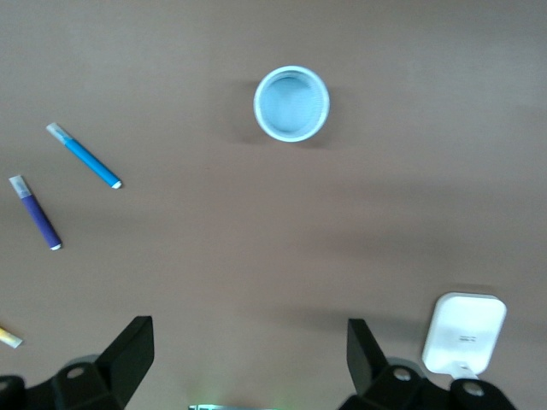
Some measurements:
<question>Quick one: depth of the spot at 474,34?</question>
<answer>Approximately 0.469 m.</answer>
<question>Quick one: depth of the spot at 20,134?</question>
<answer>Approximately 0.509 m.</answer>
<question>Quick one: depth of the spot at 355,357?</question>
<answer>Approximately 0.136 m.</answer>
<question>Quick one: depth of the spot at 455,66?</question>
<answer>Approximately 0.481 m.</answer>
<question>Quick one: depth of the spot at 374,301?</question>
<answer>Approximately 0.595 m.</answer>
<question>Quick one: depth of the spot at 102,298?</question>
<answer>Approximately 0.592 m.</answer>
